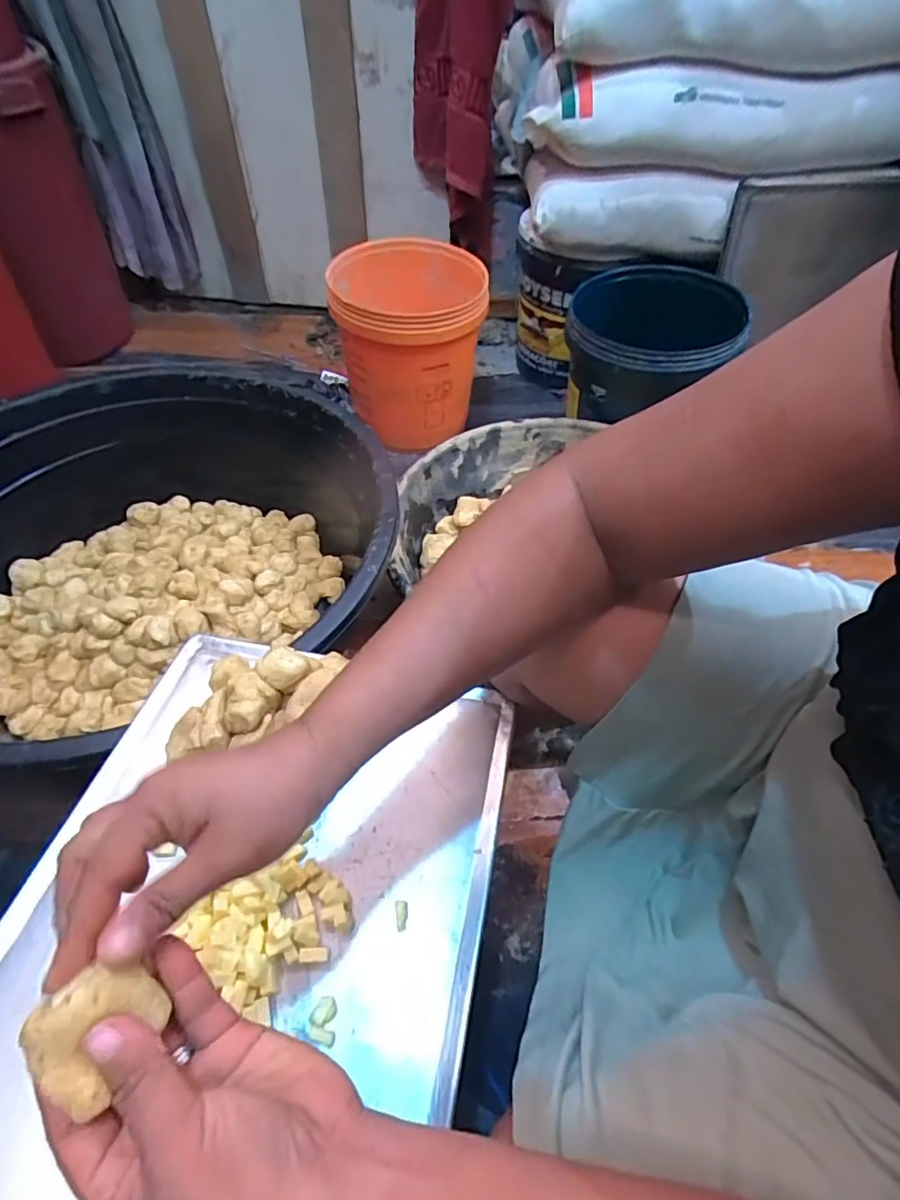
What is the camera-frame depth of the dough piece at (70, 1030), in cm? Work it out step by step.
Edge pixels: (144, 967), (40, 1095)
Actual size parallel to the image plane ≈ 6.5 cm
Apparent size = √((144 - 40)² + (1095 - 967)²) = 165 px
Focal length ≈ 550 px
Depth = focal length · actual size / apparent size = 550 · 6.5 / 165 = 21.7 cm
